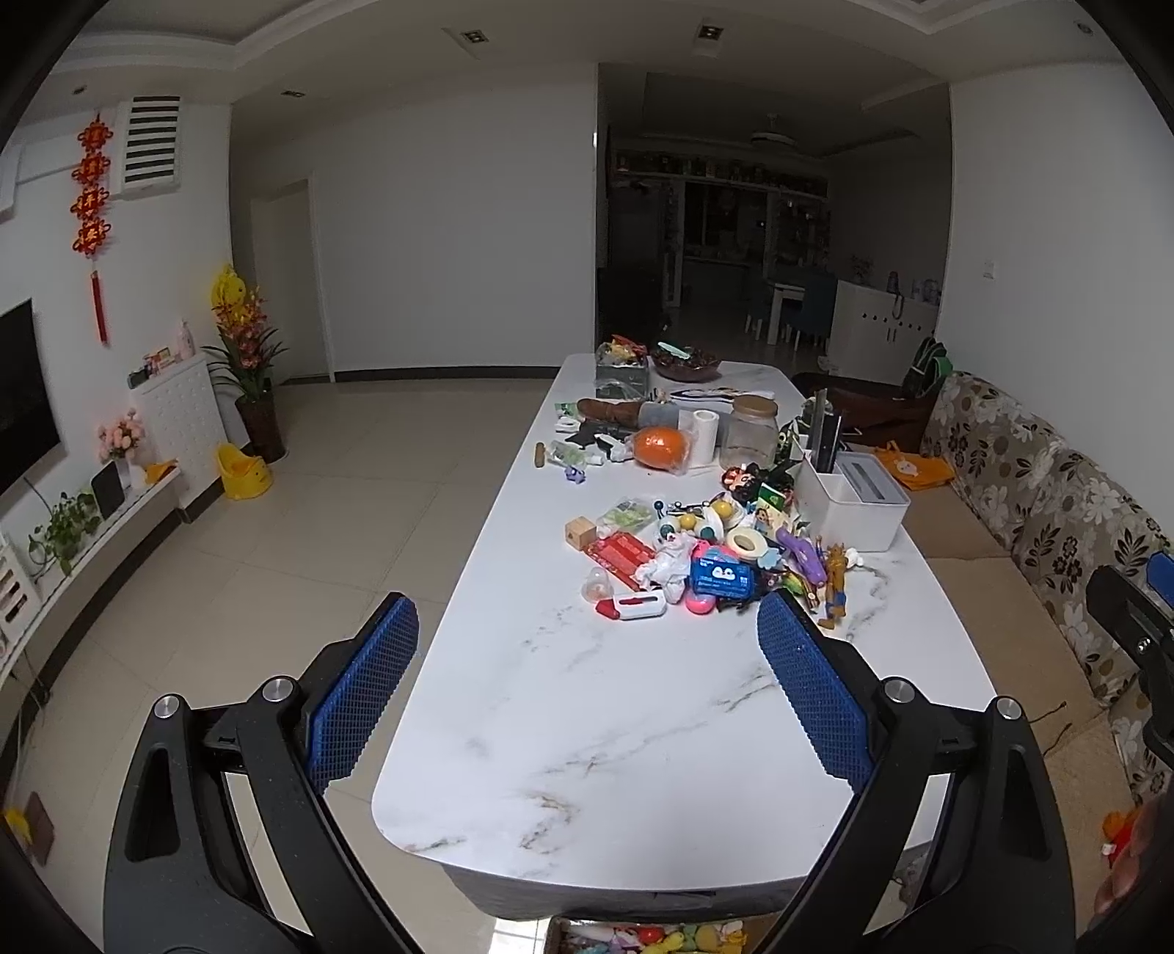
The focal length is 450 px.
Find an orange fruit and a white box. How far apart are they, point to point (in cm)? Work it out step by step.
Orange fruit: at (661, 448), depth ≈ 87.3 cm
White box: at (855, 500), depth ≈ 64.0 cm
Offset in the image plane ≈ 30.4 cm
Depth offset = 87.3 - 64.0 = 23.3 cm
Total distance = √(offset in the image plane² + depth offset²) = √(30.4² + 23.3²) = 38.3 cm
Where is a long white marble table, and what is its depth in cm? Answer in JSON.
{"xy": [632, 734], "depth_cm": 42.8}
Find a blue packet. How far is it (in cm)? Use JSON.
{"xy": [723, 577], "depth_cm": 55.9}
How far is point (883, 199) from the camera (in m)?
3.498
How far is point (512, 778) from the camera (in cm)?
37.8
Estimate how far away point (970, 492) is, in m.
1.388
